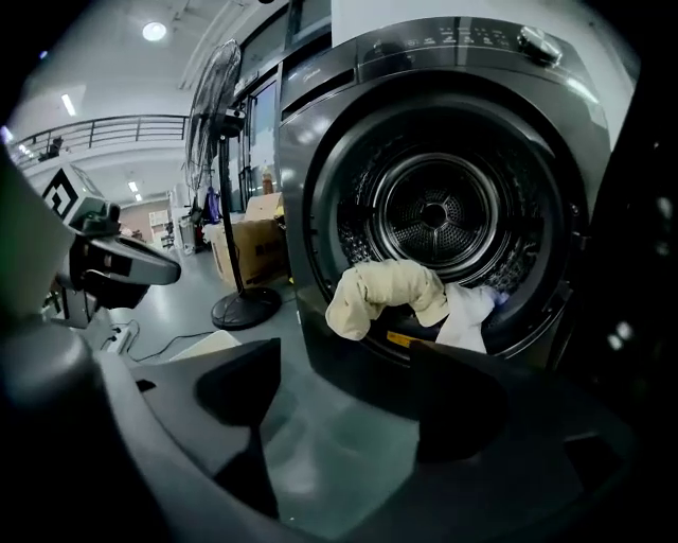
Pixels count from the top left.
Report the depth value at the surface at <414, 152>. [centimetres] Tell me briefly. Answer: The depth is 50 centimetres.
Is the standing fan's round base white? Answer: No, the fan's round base is black.
How far back from the lens is the surface at <382, 219> (centimetres)? Tell me briefly. Answer: 67 centimetres, roughly.
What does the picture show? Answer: A gripper's dark jaws are in front of an open front-loading laundry machine with pale fabric hanging over its rim, in a large indoor space with a standing fan and a cardboard box.
